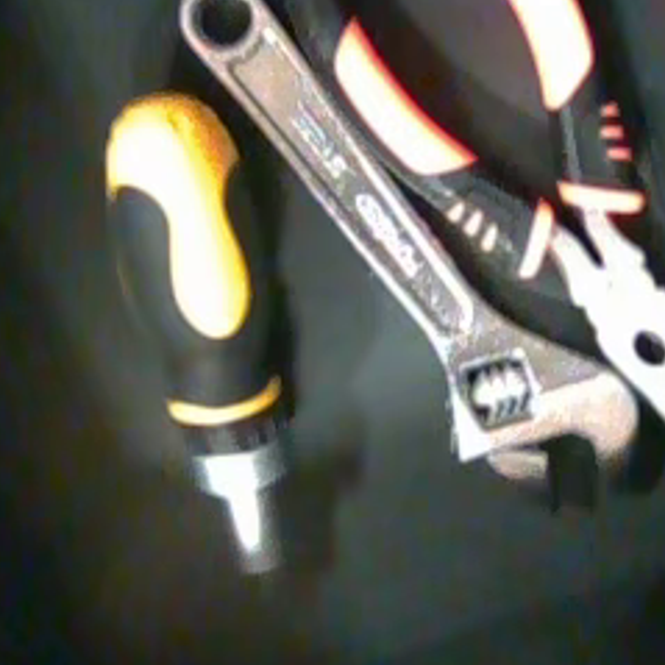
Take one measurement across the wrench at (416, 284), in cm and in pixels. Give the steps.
True span ≈ 12.4 cm
Edge pixels: (185, 38), (556, 434)
Span in pixels = sqrt((556 - 185)^2 + (434 - 38)^2) = 543 px
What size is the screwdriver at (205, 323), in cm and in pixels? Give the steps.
True span ≈ 11.3 cm
Edge pixels: (151, 96), (265, 569)
Span in pixels = sqrt((265 - 151)^2 + (569 - 96)^2) = 487 px
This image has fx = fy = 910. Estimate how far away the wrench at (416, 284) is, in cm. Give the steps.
Distance = focal length * true span / span in pixels = 910 * 12.4 / 543 = 20.8 cm
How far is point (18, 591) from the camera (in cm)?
21.8
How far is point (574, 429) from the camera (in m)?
0.217
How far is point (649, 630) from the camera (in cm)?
21.5
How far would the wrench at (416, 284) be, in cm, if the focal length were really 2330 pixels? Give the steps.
Distance = focal length * true span / span in pixels = 2330 * 12.4 / 543 = 53.2 cm
